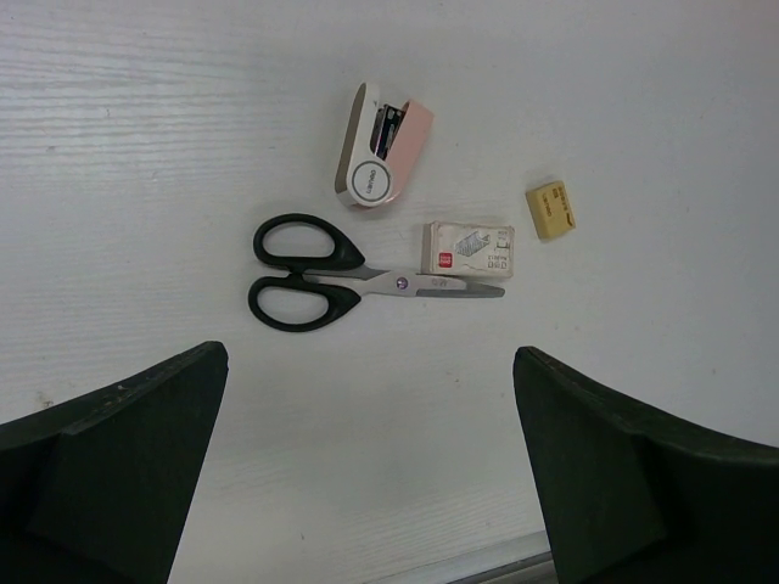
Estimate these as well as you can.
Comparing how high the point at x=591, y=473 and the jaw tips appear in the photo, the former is lower.
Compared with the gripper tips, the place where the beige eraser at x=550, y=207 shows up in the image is higher.
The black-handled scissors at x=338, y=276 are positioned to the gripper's left.
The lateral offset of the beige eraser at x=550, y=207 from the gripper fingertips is 109 mm to the right.
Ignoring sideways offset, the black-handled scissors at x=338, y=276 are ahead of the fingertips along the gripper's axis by 97 mm.
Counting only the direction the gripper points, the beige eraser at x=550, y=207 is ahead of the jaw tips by 152 mm.
